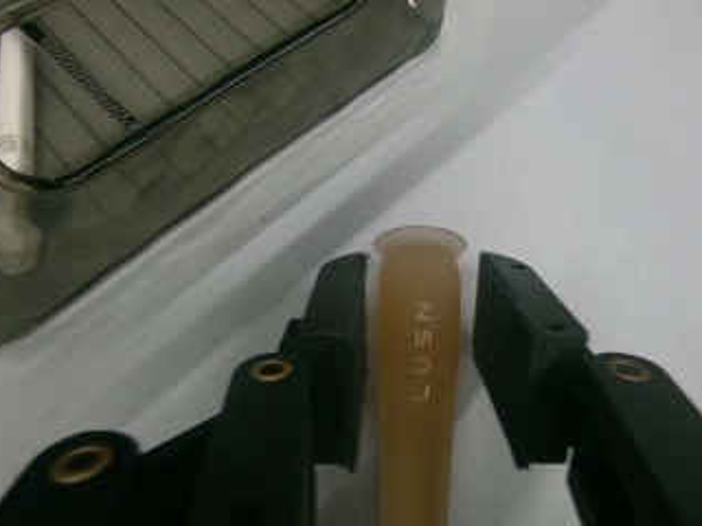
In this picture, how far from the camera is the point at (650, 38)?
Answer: Somewhere near 14.5 cm.
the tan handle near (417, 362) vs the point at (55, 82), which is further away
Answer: It's the point at (55, 82).
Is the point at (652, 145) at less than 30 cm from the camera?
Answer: Yes
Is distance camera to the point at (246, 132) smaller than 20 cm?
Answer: Yes
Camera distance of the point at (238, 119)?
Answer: Roughly 10.8 cm.
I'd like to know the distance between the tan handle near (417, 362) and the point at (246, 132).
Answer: I get 6.8 cm.
